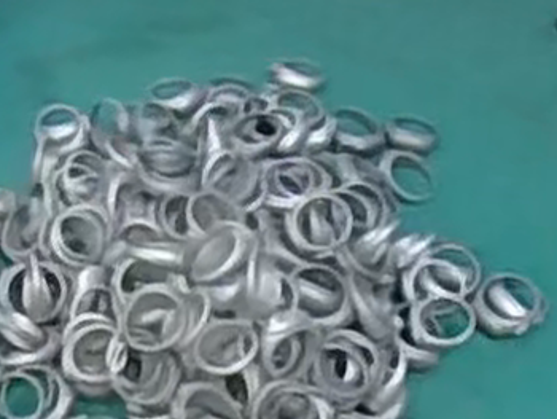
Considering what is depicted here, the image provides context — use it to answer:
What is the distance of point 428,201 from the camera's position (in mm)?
509

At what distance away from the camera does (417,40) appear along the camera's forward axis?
583 millimetres

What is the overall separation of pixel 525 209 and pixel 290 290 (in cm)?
13.0

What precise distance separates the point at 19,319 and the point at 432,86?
0.720 ft

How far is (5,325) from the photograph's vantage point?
0.432m

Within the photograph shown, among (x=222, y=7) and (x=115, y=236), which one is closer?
(x=115, y=236)

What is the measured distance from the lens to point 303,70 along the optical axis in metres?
0.556

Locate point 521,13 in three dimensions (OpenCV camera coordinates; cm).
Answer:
(11.5, -9.3, 59.9)

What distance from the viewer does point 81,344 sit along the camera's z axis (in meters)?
0.428

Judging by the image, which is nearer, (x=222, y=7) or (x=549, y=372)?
(x=549, y=372)

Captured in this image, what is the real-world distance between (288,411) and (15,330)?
0.098 metres

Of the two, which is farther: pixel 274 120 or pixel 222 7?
pixel 222 7

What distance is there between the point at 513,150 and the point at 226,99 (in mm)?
122

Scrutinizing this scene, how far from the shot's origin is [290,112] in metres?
0.507

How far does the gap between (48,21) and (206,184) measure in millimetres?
158

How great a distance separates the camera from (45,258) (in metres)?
0.447

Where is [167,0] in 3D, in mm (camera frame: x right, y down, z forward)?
(-53, -100, 594)

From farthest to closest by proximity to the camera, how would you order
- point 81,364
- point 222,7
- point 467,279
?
point 222,7 > point 467,279 > point 81,364

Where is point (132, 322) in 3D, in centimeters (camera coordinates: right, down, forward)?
(-4.8, 3.7, 41.8)

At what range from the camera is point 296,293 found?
16.90 inches

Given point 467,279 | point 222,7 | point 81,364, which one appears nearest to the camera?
point 81,364

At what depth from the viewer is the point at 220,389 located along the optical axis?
411 mm

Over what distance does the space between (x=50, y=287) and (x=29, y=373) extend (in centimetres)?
3.2
